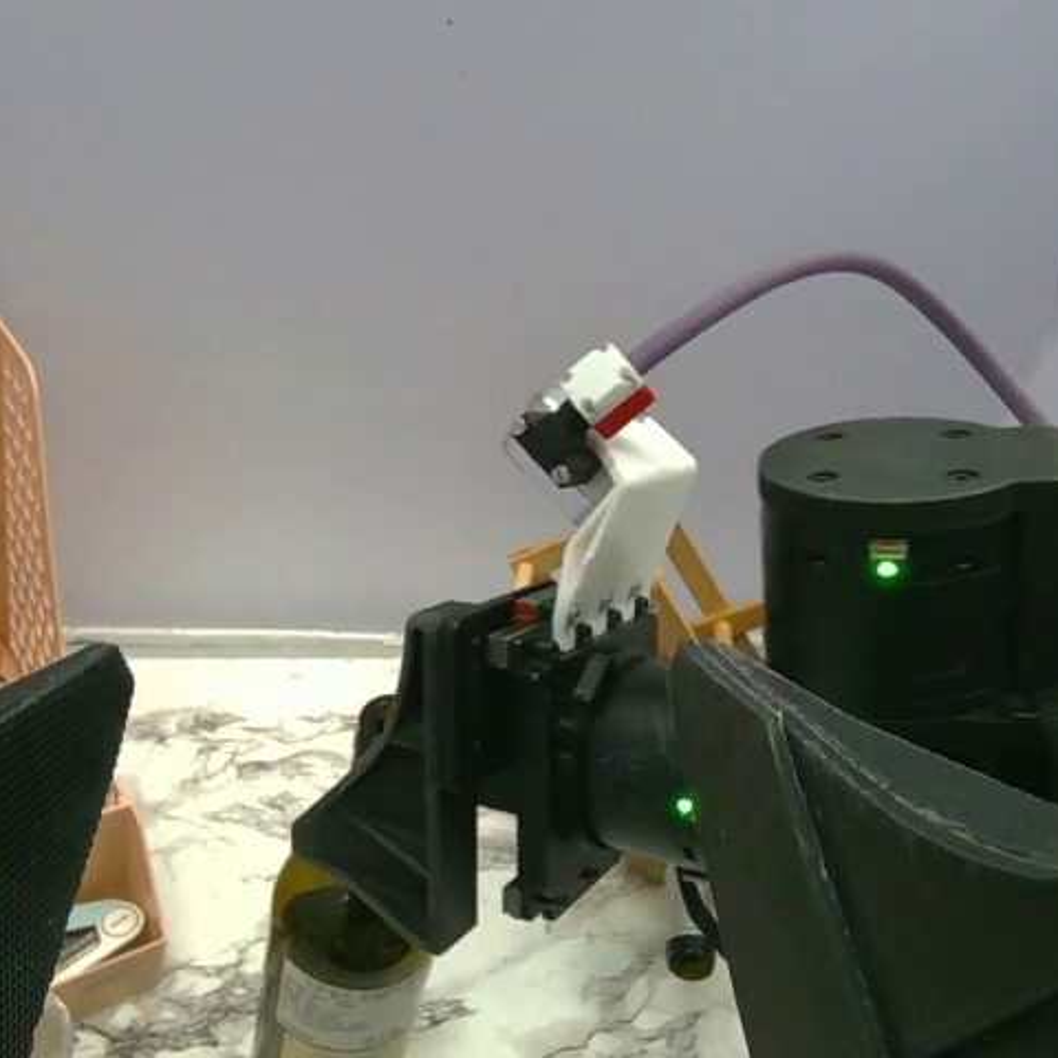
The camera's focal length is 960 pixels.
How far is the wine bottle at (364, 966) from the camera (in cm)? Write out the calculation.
True size ≈ 7.1 cm
Endpoints: (267, 955), (427, 974)
Size in the image = √((427 − 267)² + (974 − 955)²) = 161 px
Distance = focal length × true size / size in the image = 960 × 7.1 / 161 = 42.3 cm
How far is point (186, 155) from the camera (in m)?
0.600
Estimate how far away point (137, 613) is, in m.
0.794
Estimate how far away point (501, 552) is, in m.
0.857
